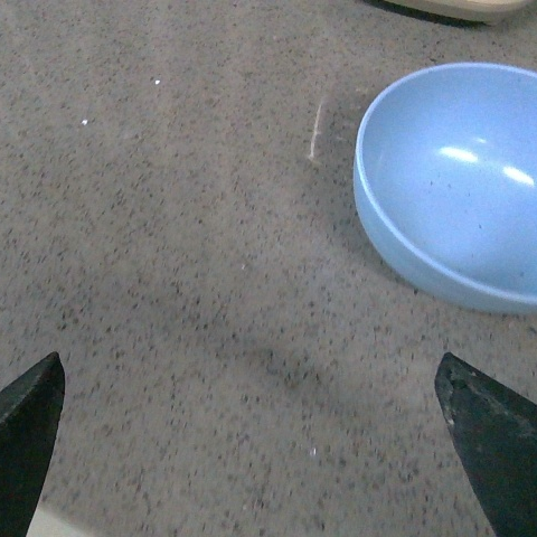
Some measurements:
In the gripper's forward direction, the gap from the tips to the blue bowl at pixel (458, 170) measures 179 mm.
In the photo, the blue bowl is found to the right of the gripper.
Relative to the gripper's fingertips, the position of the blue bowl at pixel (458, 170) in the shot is higher.
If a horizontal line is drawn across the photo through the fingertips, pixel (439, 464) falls below it.
